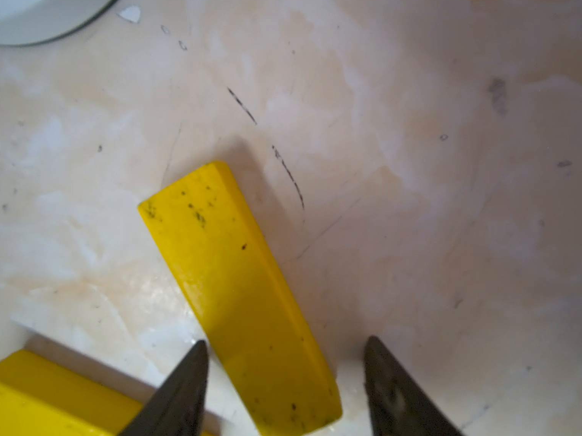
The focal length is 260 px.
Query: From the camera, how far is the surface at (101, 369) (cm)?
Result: 10.4 cm
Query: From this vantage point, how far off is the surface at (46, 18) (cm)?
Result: 7.8 cm
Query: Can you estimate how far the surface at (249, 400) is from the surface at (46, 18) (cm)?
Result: 13.7 cm
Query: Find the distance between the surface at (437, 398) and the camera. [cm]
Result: 10.6 cm
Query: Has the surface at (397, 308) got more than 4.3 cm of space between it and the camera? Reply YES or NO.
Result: YES
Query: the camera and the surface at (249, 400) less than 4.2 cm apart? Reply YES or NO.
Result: NO
